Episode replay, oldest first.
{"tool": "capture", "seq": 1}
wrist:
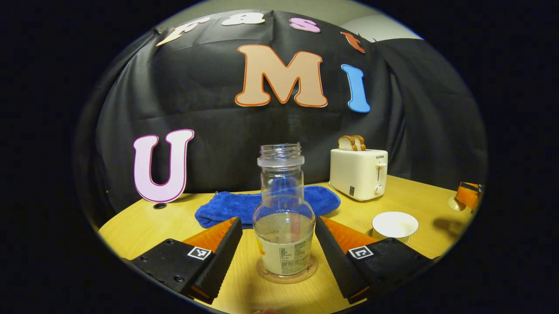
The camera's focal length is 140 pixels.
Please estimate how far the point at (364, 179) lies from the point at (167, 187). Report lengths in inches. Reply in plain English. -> That's roughly 25.9 inches.
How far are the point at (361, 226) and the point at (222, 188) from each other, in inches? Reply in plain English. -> They're about 19.6 inches apart.
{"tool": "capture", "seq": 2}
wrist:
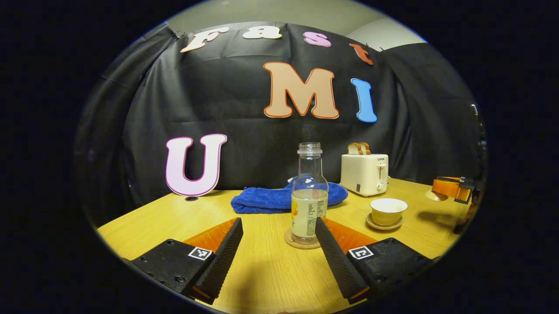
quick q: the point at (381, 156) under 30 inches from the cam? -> yes
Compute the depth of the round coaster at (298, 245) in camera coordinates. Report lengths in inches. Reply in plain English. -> Approximately 8.2 inches.
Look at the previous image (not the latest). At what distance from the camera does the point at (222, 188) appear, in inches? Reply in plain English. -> Roughly 20.4 inches from the viewpoint.
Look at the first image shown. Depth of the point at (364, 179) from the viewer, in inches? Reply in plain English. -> Close to 14.2 inches.
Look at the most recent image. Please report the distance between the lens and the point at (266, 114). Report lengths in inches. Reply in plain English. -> Depth: 21.3 inches.
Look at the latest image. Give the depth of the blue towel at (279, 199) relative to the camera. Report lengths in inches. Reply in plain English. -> Roughly 15.9 inches from the viewpoint.
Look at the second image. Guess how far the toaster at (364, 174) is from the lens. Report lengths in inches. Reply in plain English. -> Looks like 17.4 inches.
